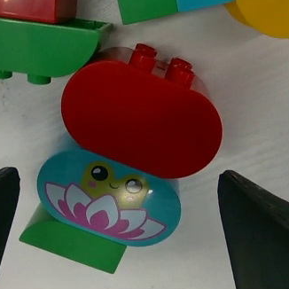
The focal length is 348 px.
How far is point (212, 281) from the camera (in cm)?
20.0
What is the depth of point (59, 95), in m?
0.163
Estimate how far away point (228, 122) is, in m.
0.161
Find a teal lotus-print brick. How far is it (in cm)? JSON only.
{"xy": [110, 201], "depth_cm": 14.6}
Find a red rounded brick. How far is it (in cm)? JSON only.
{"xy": [141, 118], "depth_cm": 13.0}
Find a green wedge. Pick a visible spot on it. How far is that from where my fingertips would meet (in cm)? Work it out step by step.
Where the fingertips would meet: at (115, 177), depth ~ 14.9 cm
Green wedge: at (70, 240), depth ~ 15.6 cm
Ahead = object depth - fingertip depth = 15.6 - 14.9 = 0.7 cm
Right of the fingertips ~ -2.1 cm
Down from the fingertips ~ 3.0 cm
Total distance = sqrt(ahead**2 + right**2 + down**2) = sqrt(0.7**2 + (-2.1)**2 + 3.0**2) = 3.7 cm
